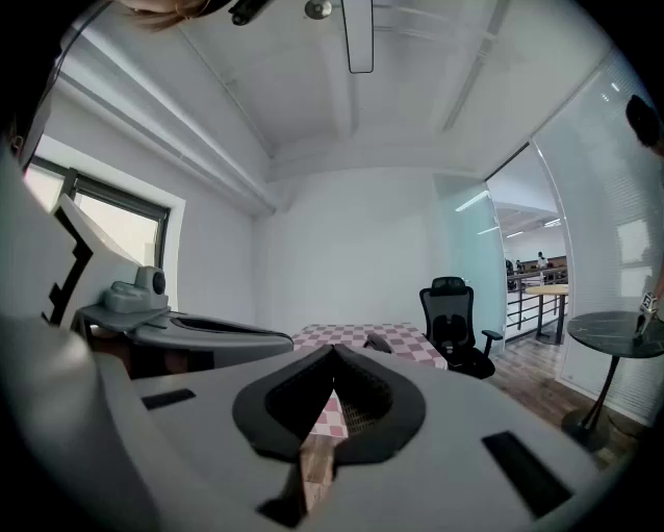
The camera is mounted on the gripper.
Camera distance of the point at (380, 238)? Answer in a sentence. Measured from the camera, the point at (380, 238) is 1.72 m away.
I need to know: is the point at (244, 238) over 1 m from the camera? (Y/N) Y.
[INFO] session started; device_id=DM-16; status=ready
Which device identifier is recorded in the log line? The device identifier recorded in the log line is DM-16.
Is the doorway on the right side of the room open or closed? The doorway is open.
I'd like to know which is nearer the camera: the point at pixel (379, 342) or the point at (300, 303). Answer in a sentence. In this photo, of the point at pixel (379, 342) and the point at (300, 303), the one closer to the camera is the point at pixel (379, 342).
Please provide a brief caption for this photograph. A wide-angle view shows a white office room with a black swivel chair, a checked cloth and a small round table.
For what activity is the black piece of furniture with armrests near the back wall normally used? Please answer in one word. Sitting
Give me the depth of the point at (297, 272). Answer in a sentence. Along the camera's viewing axis, the point at (297, 272) is 1.82 m out.
